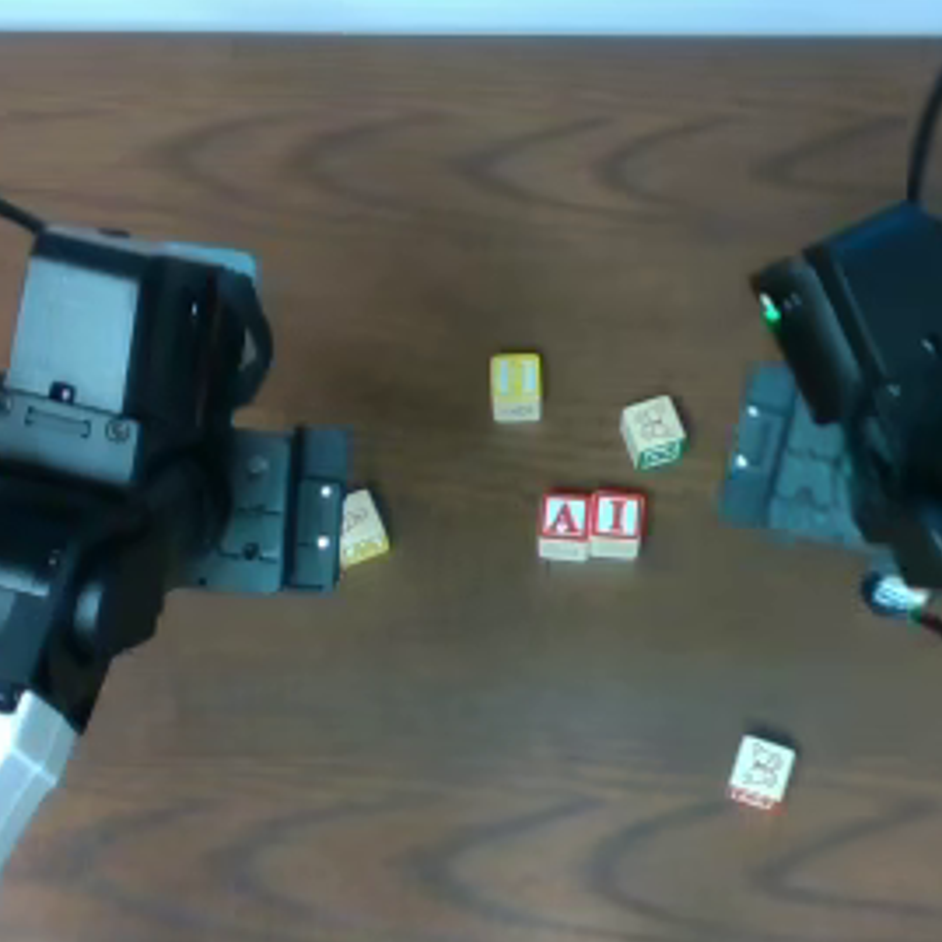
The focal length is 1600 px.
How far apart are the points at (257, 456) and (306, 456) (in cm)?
3.0
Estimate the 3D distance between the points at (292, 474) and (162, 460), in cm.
6.5
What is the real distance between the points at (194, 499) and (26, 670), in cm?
15.0
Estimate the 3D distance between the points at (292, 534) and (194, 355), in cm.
13.7
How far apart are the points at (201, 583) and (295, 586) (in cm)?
4.0
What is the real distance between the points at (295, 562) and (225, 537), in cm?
3.4
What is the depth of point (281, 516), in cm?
62.5
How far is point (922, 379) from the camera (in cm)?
51.0
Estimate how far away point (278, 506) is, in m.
0.624
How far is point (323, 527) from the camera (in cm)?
64.6
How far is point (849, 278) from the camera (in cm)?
50.5
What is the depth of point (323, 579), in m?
0.651
